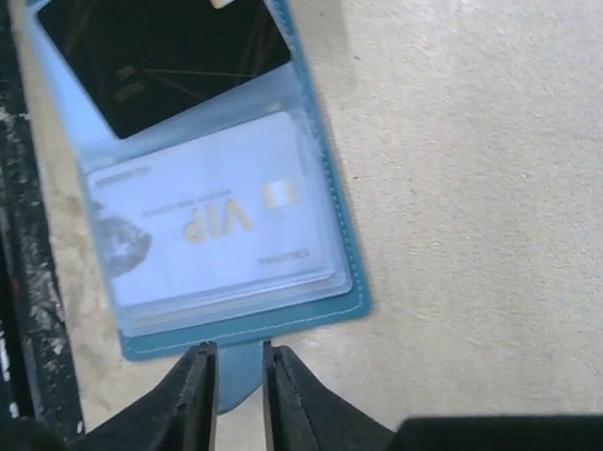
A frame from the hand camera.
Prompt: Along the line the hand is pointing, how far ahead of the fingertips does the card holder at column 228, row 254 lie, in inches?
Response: Approx. 2.3 inches.

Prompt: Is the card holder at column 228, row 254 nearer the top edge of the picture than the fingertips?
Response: Yes.

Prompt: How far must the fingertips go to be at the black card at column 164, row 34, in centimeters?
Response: Around 10.5 centimeters to the black card at column 164, row 34.

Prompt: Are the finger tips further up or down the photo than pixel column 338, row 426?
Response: The finger tips are further up in the photo.

